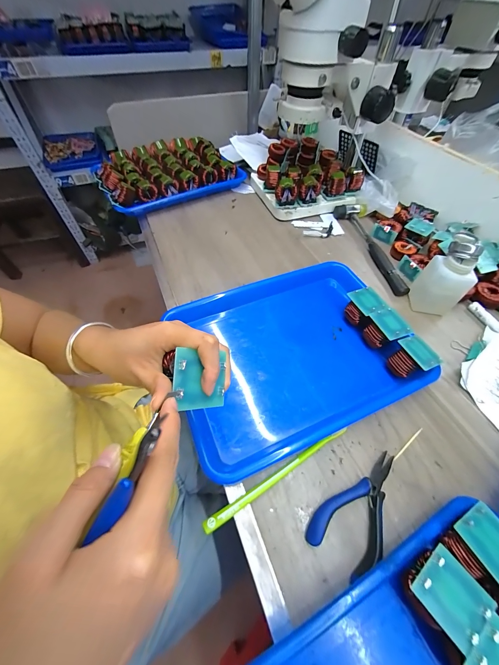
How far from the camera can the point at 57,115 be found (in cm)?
166.4

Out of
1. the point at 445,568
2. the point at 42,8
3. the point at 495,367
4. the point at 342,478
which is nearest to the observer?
the point at 445,568

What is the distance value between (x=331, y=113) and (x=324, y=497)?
63.9 cm

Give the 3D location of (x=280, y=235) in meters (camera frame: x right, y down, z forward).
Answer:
(0.069, -0.216, 0.561)

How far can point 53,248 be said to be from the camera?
151.1cm

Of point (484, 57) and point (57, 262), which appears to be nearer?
point (484, 57)

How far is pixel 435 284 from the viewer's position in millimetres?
389

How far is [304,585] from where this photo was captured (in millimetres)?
230

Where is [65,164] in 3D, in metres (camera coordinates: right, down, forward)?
(-0.904, -0.824, 1.237)

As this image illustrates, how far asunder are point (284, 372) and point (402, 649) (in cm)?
26.2

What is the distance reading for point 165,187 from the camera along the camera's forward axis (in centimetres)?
57.3

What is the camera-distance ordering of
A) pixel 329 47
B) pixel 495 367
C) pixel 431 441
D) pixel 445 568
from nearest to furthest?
pixel 445 568
pixel 431 441
pixel 495 367
pixel 329 47

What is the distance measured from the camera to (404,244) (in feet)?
1.684

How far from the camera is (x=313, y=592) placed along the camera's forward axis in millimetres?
229

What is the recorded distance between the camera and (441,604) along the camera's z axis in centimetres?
19.3

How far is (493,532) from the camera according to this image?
21.9cm

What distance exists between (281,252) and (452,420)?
1.315 feet

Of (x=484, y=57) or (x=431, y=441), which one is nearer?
(x=431, y=441)

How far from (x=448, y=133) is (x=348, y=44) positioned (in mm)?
322

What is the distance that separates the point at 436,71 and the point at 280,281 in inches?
24.74

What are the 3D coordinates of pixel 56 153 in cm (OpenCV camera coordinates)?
(-98.5, -91.6, 128.3)

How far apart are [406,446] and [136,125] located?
131.9 cm

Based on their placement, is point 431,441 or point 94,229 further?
point 94,229
